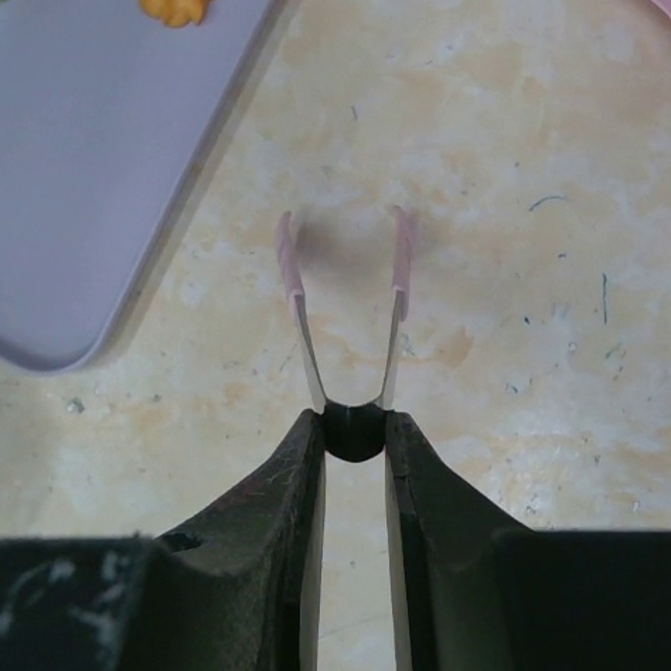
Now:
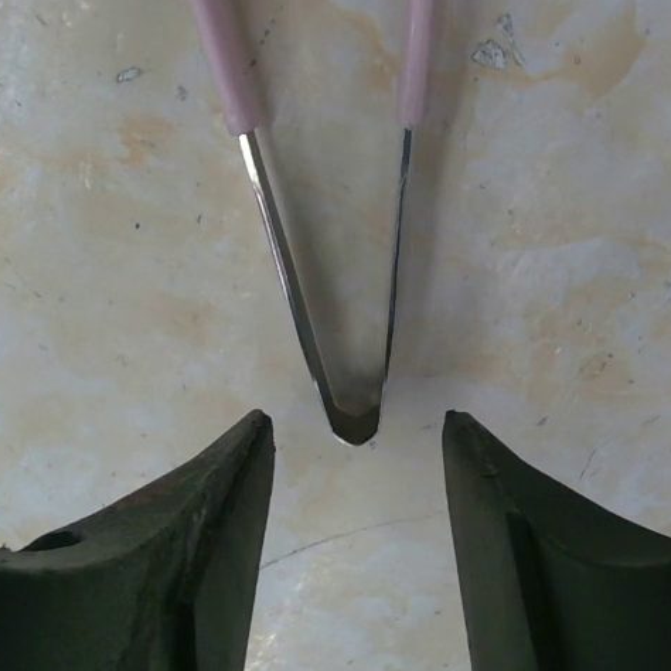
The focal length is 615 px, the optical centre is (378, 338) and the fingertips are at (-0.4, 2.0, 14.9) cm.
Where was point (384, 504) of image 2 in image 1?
[361, 606]
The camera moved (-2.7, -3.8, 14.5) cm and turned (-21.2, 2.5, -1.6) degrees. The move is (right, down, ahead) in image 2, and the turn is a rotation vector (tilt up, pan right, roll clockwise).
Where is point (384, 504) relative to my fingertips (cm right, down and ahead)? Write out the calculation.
In image 1: (361, 606)
Lens distortion: small
Corrected for the turn = (361, 606) rotated by (21.2, -2.5, 1.6) degrees = (332, 363)
Shift in y = 363 - 504 = -141 px
Pixels from centre = 363 - 338 = 25 px
Depth = (focal length * move down - pixels from centre * move ahead) / shift = (615 * (-3.8) - 25 * 14.5) / (-141) = (-2337 - 362.5) / (-141) = -2699.5 / (-141) = 19.1 cm
Right of the camera = (x - centre x) * depth / focal length = (384 - 378) * 19.1 / 615 = 0.2 cm
Down from the camera = (y - centre y) * depth / focal length = (504 - 338) * 19.1 / 615 = 5.2 cm
From the fingertips = (right, down, depth) - fingertips = (0.2, 5.2, 19.1) - (-0.4, 2.0, 14.9) = (0.6, 3.2, 4.2) cm
Between the fingers? no
